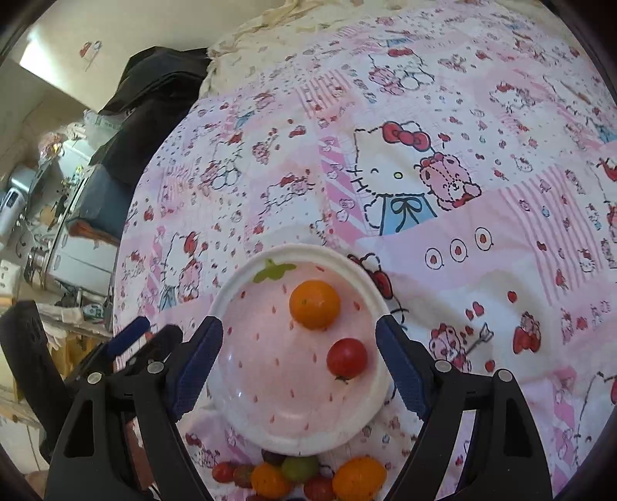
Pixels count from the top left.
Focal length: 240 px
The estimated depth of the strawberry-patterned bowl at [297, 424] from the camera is 18.1 centimetres.
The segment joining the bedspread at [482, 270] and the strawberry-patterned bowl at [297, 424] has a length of 20.4 centimetres.
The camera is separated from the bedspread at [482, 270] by 13.5 centimetres.
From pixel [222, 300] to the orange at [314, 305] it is 11.8 centimetres.
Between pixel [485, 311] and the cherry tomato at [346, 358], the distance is 11.2 centimetres.
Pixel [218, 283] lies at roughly 27.1 centimetres from the camera.
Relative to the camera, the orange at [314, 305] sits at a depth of 18.9 centimetres.
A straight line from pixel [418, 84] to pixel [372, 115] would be 8.6 centimetres long.
